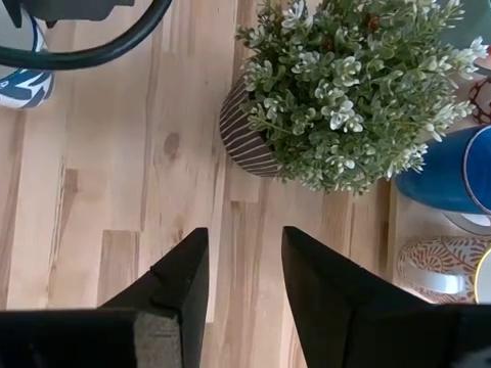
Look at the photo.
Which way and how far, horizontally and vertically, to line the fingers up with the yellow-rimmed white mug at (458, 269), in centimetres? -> 21.7 cm to the right, 12.9 cm down
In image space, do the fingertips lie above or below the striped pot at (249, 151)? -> below
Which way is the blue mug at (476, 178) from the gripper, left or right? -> right
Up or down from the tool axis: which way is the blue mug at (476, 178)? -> down
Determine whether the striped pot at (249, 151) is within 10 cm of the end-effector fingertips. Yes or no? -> no
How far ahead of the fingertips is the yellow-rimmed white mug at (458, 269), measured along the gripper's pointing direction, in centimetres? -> 16.8 cm
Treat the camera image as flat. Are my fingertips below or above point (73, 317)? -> above
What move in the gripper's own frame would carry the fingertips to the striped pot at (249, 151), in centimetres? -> 2.1 cm to the right, 3.1 cm down, 22.8 cm forward
